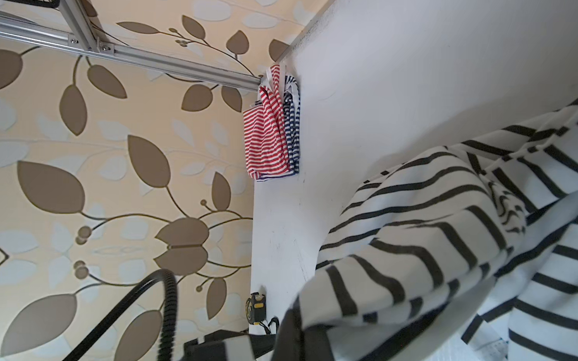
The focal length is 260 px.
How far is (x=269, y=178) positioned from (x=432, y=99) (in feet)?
1.384

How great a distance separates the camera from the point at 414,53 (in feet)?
0.870

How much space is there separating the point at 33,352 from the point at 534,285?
0.929 metres

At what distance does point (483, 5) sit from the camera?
204mm

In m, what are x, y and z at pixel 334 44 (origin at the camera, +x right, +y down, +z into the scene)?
(0.074, -0.205, 0.409)

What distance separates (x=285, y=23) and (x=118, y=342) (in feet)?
2.744

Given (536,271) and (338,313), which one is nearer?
(338,313)

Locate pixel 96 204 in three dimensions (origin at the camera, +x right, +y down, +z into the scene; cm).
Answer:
(-48.5, 5.6, 68.3)

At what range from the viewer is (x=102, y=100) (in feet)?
2.263

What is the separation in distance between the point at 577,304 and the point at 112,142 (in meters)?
0.849

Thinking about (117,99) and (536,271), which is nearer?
(536,271)

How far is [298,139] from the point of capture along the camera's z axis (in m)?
0.510

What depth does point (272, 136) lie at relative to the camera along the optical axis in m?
0.565

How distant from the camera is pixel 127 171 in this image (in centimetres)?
71.1

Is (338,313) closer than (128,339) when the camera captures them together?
Yes

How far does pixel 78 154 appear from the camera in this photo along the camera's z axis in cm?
67.0

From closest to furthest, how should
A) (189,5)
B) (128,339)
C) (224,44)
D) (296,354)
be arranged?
(296,354) → (189,5) → (224,44) → (128,339)

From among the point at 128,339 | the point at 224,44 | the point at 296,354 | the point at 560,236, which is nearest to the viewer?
the point at 296,354

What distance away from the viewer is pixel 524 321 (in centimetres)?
15.7

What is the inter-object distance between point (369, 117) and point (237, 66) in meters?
0.548

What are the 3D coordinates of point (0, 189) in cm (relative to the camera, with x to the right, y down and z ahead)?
(-64.2, 1.8, 61.2)

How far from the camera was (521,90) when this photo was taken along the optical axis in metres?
0.178

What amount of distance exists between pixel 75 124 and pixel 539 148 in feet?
2.828
